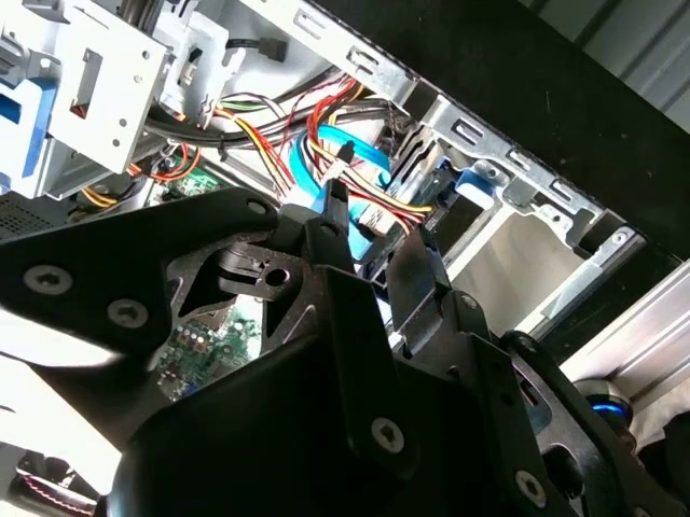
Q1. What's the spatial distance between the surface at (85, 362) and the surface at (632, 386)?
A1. about 49.5cm

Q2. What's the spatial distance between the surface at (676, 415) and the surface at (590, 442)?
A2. about 75.0cm

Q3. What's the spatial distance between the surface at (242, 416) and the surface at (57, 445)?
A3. about 2.9cm

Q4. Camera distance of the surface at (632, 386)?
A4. about 41.9cm

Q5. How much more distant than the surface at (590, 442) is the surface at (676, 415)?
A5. about 55.7cm

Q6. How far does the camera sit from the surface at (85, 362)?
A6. about 6.4cm

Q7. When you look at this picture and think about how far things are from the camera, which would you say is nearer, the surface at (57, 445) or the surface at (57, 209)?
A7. the surface at (57, 445)

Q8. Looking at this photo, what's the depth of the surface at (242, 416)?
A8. about 6.5cm

